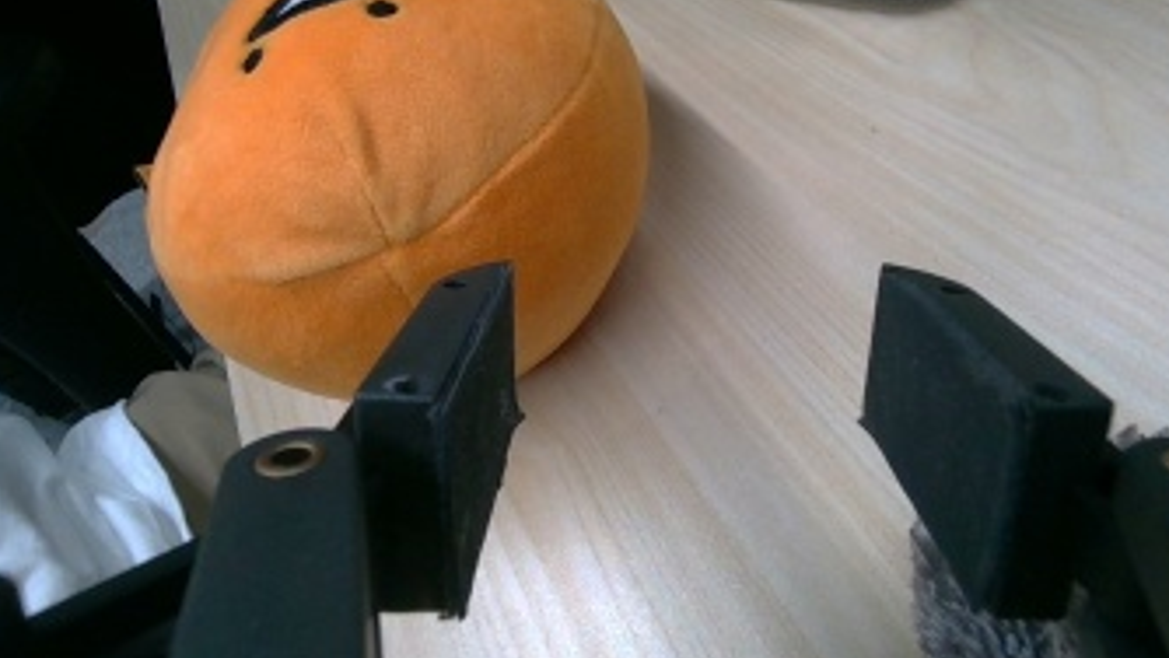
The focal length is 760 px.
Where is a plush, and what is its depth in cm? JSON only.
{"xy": [404, 141], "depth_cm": 14.2}
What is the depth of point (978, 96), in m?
0.212
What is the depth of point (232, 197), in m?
0.142
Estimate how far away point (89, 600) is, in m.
0.061
